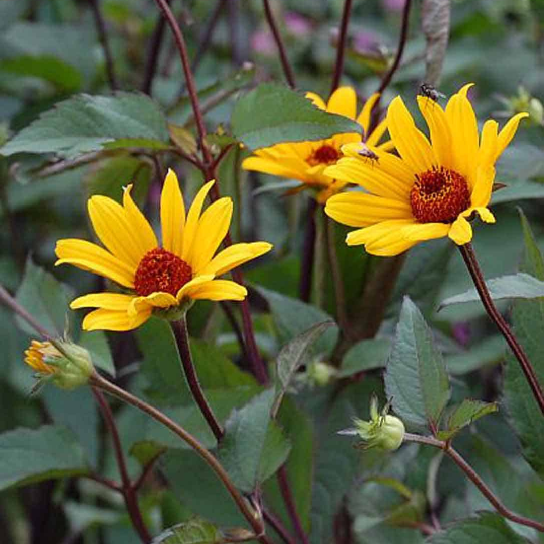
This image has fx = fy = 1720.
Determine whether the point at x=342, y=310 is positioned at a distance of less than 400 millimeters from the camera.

no

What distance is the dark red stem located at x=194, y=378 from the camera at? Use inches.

20.8 inches

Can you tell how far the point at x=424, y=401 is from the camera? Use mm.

523 millimeters

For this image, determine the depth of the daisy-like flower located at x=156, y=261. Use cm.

53.3 centimeters

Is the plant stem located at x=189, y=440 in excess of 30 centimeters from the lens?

yes

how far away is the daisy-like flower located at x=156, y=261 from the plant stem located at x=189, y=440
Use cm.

5.7 centimeters

